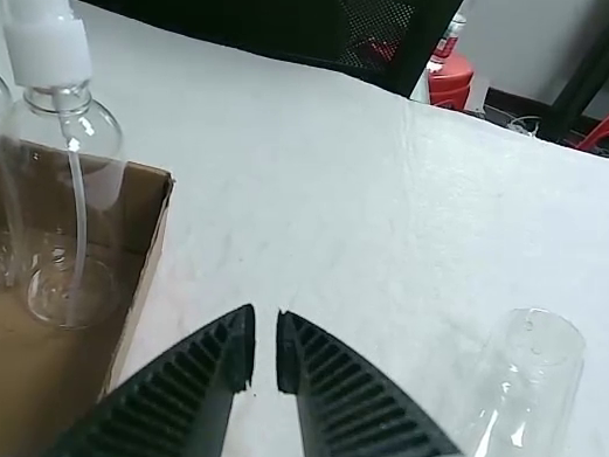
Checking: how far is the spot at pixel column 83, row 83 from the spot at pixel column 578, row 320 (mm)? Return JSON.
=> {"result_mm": 283}
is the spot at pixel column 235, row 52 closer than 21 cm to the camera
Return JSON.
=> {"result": false}
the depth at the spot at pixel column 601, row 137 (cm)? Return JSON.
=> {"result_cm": 158.7}
